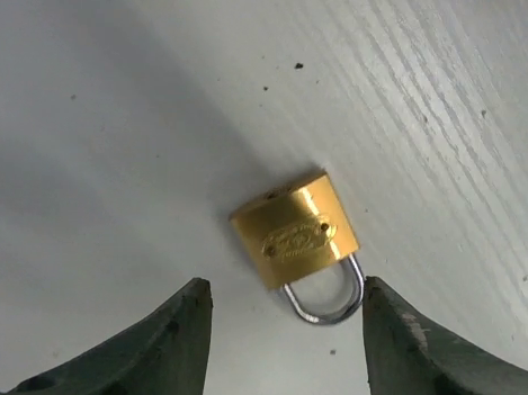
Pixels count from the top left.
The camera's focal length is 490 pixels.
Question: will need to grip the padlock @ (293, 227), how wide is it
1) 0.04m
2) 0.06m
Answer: 1) 0.04m

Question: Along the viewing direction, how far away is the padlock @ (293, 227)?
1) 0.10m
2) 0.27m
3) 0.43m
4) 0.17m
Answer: 4) 0.17m

